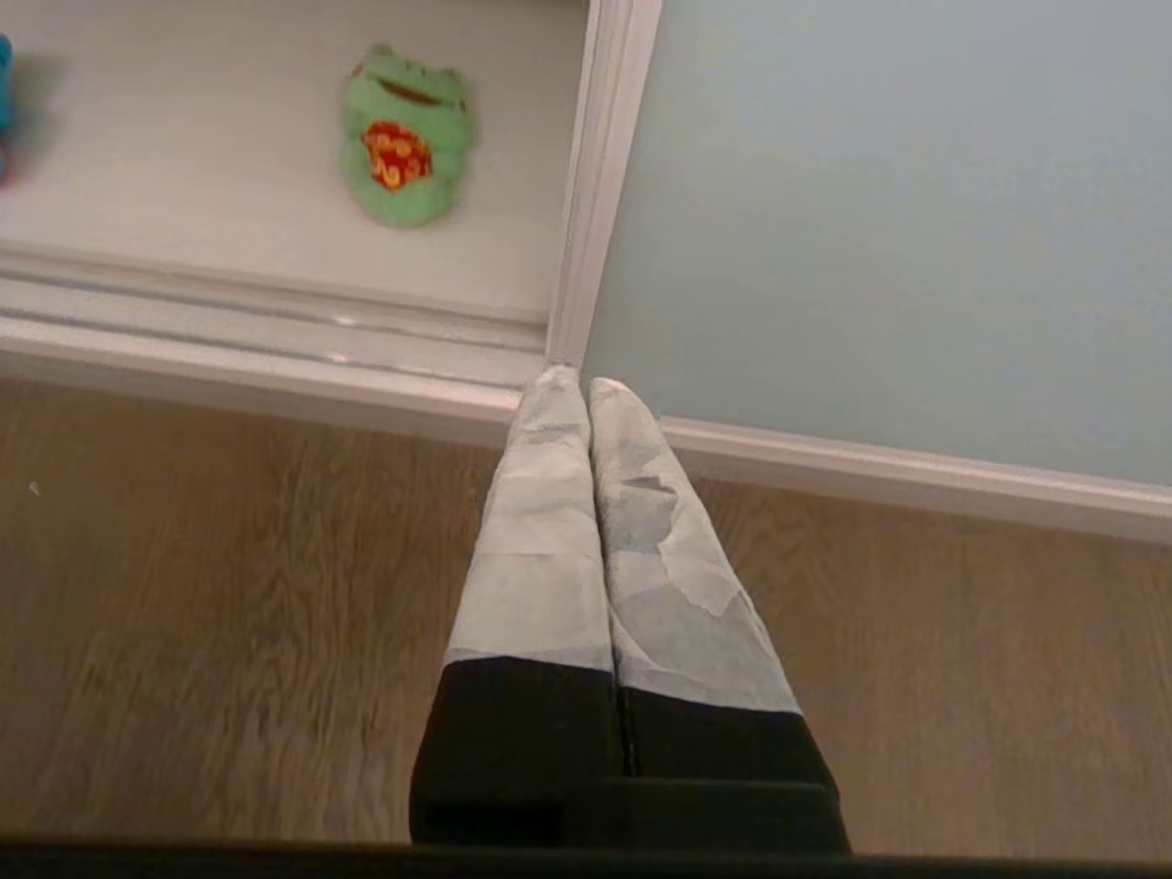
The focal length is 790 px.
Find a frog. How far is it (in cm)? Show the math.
Pixel: (403, 99)
Endpoints: (343, 123), (464, 154)
Apparent size = sqrt((464 - 343)^2 + (154 - 123)^2) = 125 px
True size ≈ 11.6 cm
Depth = focal length * true size / apparent size = 790 * 11.6 / 125 = 73.3 cm
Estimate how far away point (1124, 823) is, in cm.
64.6
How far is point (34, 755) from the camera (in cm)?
63.1
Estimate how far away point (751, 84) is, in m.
0.379
